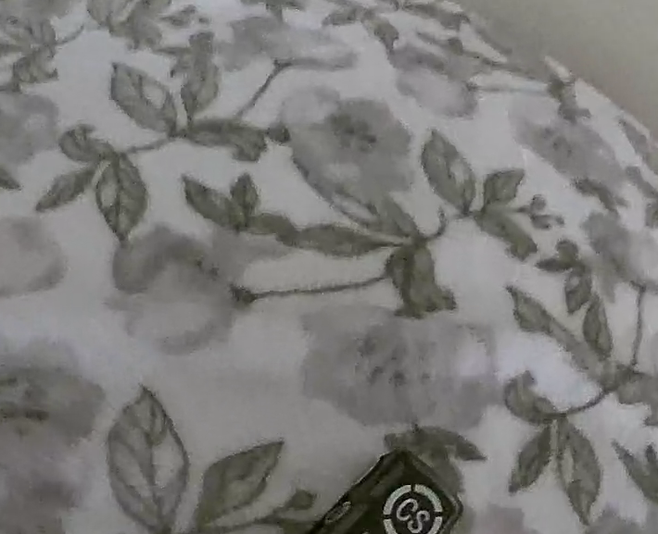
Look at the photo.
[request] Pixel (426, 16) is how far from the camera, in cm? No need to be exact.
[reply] Around 35cm.
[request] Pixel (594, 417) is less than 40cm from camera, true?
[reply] yes
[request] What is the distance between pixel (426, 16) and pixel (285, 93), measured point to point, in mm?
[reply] Approximately 145mm.
